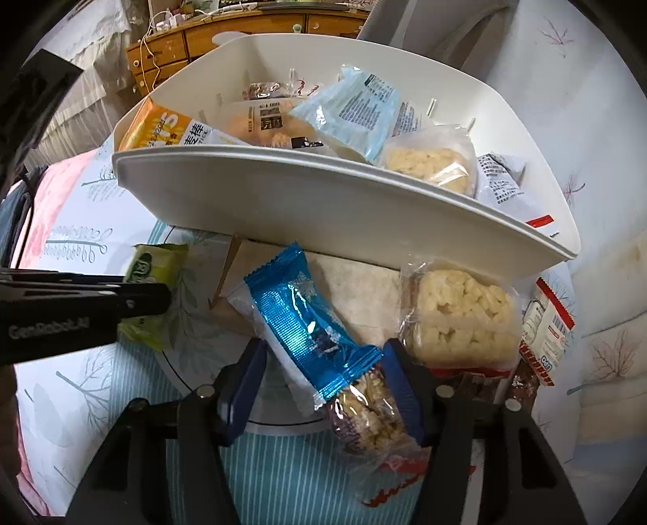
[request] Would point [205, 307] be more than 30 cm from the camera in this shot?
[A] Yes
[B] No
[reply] B
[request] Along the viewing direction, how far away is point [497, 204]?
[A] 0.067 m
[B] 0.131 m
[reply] B
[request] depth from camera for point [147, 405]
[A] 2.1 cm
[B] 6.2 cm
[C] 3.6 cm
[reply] B
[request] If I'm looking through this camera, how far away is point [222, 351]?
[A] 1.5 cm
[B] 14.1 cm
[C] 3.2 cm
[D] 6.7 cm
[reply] B
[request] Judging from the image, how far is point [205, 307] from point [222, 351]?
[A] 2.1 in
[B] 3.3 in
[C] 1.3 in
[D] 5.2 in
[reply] C
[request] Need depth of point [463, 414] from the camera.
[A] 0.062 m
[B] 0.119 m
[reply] A
